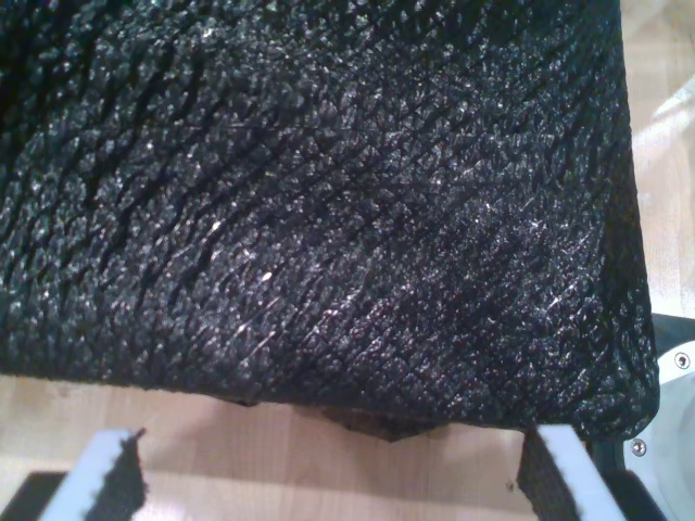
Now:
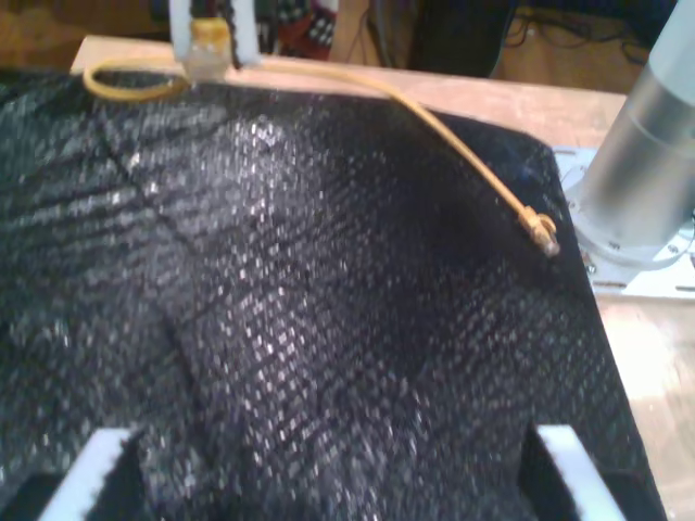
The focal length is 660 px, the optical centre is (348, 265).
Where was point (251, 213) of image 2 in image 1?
out of view
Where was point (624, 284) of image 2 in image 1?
out of view
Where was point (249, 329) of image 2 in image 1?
out of view
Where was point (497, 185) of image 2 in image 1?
out of view
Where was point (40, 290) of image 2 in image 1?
out of view
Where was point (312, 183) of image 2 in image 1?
out of view
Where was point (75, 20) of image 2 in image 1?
out of view
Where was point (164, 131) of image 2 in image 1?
out of view
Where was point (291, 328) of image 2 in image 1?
out of view
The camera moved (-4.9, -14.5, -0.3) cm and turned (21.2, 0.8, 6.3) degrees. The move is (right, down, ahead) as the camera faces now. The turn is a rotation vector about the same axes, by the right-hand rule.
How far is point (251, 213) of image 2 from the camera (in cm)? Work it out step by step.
Same point in image 1: out of view, so can't triangulate
Estimated depth ≈ 45.8 cm
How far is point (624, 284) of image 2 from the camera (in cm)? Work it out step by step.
Same point in image 1: out of view, so can't triangulate
Estimated depth ≈ 56.3 cm
